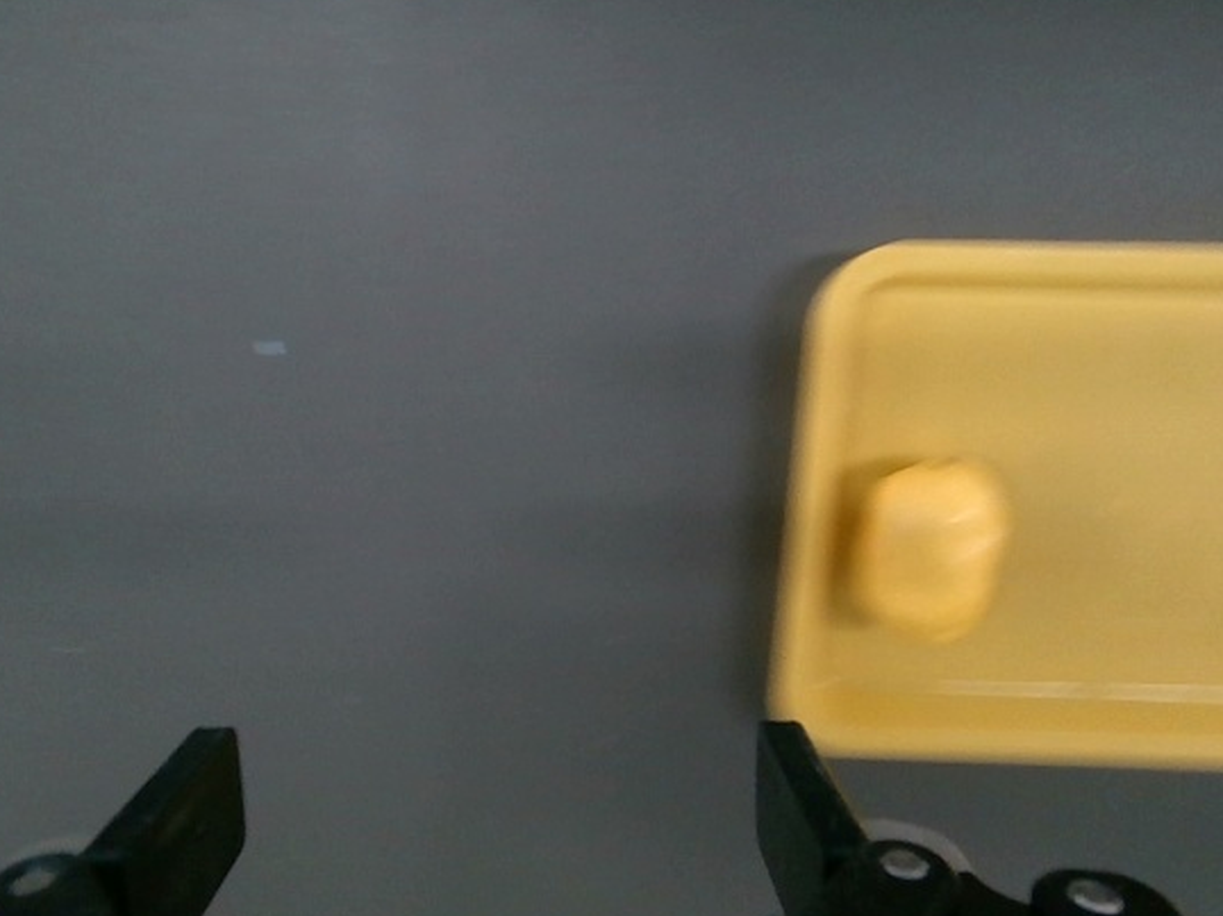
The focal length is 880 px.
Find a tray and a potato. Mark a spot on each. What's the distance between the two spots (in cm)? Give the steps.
Tray: pixel (1142, 371), depth ≈ 41.9 cm
Potato: pixel (930, 548), depth ≈ 40.1 cm
Difference across the image ≈ 13.8 cm
Depth difference = 41.9 - 40.1 = 1.8 cm
Straight-line distance = √(difference across the image² + depth difference²) = √(13.8² + 1.8²) = 13.9 cm
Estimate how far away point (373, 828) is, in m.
0.52
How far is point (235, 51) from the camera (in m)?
0.40
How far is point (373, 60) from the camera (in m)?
0.40
